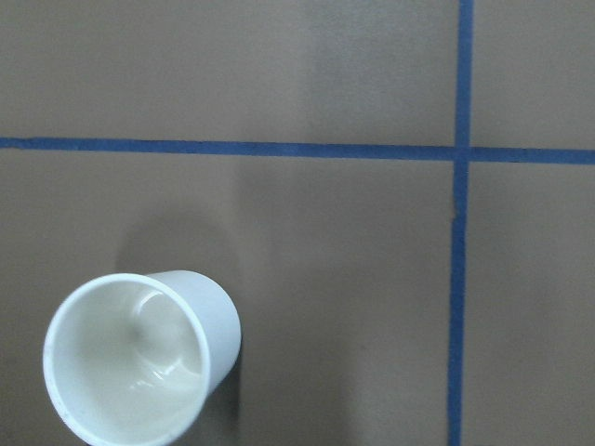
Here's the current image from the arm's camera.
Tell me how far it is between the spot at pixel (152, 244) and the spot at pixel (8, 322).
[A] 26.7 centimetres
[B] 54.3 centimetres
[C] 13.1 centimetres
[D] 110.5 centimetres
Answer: [C]
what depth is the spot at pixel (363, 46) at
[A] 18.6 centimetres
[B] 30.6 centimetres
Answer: [B]
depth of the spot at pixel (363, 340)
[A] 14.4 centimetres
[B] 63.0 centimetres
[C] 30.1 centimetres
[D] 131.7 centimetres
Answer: [C]
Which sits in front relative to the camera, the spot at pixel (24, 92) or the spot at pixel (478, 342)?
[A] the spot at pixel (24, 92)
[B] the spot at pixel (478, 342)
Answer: [B]
